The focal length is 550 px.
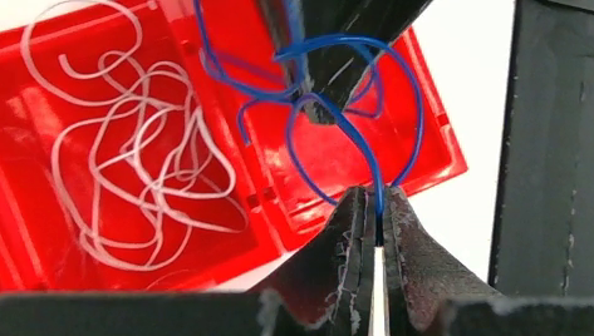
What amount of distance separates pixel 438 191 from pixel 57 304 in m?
0.383

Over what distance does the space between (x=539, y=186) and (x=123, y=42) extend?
0.317 meters

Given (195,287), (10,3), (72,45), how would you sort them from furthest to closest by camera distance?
(10,3) → (72,45) → (195,287)

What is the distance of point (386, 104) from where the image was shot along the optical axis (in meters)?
0.387

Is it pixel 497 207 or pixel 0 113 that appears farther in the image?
pixel 497 207

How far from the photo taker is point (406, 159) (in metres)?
0.388

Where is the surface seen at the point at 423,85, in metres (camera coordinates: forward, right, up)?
(0.322, 0.077, 0.050)

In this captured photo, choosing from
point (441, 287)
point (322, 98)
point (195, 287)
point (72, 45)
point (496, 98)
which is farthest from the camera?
point (496, 98)

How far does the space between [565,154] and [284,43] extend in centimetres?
32.5

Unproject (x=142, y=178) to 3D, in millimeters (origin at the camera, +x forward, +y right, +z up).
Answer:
(369, -96, -6)

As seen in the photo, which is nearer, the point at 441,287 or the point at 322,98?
the point at 441,287

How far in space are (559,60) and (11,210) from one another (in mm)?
385

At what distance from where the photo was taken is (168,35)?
36.3 cm

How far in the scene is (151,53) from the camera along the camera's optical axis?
14.53 inches

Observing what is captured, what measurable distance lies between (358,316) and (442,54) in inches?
14.13

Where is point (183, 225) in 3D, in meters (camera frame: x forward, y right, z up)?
(0.374, -0.071, -0.036)

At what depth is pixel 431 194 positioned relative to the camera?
15.72 inches

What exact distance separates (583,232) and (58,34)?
0.397 meters

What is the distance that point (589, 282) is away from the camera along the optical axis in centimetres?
41.6

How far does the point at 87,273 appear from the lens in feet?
1.142

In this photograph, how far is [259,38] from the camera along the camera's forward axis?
382 millimetres

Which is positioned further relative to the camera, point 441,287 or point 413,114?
point 413,114

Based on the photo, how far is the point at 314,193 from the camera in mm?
383
